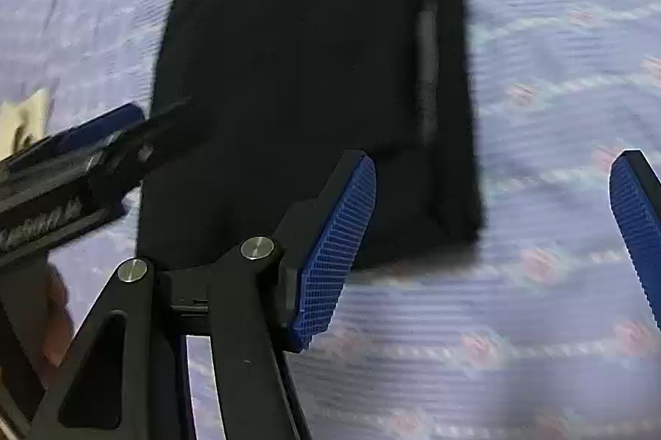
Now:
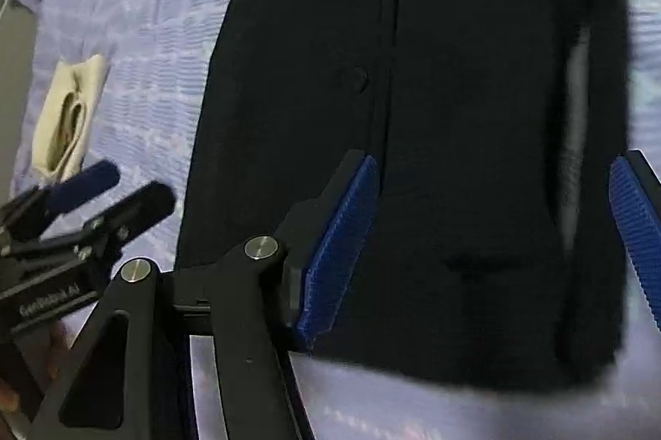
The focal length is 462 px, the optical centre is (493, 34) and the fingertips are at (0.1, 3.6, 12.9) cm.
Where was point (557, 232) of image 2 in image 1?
[418, 134]
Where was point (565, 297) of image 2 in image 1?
[435, 185]
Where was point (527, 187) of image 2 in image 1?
[395, 110]
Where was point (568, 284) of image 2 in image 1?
[434, 173]
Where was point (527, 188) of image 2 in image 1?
[396, 111]
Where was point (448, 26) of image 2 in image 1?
[335, 9]
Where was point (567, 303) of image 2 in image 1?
[435, 186]
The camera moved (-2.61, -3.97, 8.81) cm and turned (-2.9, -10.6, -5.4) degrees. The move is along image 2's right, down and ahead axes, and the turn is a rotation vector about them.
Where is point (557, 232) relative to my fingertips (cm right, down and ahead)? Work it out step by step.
In image 1: (418, 134)
Lens distortion: too large to triangulate
Estimated depth ≈ 19.1 cm
Right of the camera ≈ 2.9 cm
Down from the camera ≈ 8.9 cm
Offset = (right, down, depth) - fingertips = (2.9, 8.9, 19.1) - (0.1, 3.6, 12.9) = (2.8, 5.3, 6.2) cm
Would the fingertips close on that exact spot? no
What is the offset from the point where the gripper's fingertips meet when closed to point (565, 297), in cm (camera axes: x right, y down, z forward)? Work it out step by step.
In image 1: (435, 185)
Lens distortion: too large to triangulate
Estimated depth ≈ 17.7 cm
Right of the camera ≈ 3.2 cm
Down from the camera ≈ 11.5 cm
Offset = (right, down, depth) - fingertips = (3.2, 11.5, 17.7) - (0.1, 3.6, 12.9) = (3.1, 7.9, 4.8) cm
Would the fingertips close on that exact spot? no
